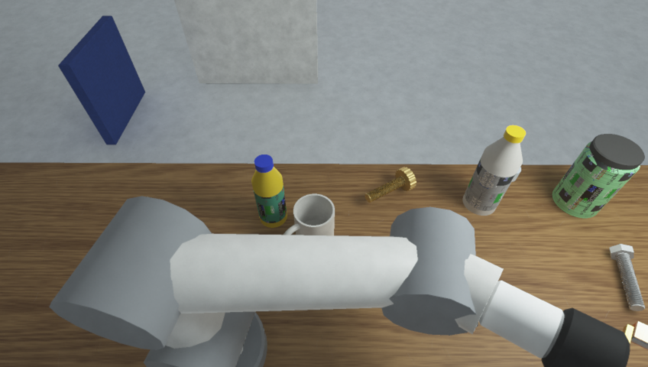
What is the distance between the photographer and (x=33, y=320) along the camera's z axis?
577 mm

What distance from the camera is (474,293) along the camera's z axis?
38.2 centimetres

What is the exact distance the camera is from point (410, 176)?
0.717m

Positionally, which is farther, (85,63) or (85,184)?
(85,63)

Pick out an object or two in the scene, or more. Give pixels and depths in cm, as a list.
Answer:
- bottle (269, 192): 61.3 cm
- bolt (627, 275): 60.0 cm
- mug (313, 215): 68.8 cm

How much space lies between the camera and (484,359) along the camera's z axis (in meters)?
0.537

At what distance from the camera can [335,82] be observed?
7.104ft

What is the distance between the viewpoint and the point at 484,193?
666mm

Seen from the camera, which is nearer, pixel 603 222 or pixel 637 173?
pixel 603 222

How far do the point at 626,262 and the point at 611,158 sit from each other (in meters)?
0.179

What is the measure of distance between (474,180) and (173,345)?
0.552 meters

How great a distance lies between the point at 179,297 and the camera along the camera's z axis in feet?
1.129

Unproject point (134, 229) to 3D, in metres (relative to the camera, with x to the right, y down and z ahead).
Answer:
(-0.178, 0.044, 0.344)

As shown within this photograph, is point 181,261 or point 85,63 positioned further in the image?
point 85,63

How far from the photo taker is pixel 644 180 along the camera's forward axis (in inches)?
30.19

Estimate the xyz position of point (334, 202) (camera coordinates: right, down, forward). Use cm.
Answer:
(2.1, 3.9, 73.0)

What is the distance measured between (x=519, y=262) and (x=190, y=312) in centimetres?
55.1

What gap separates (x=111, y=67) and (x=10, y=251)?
1.383 m
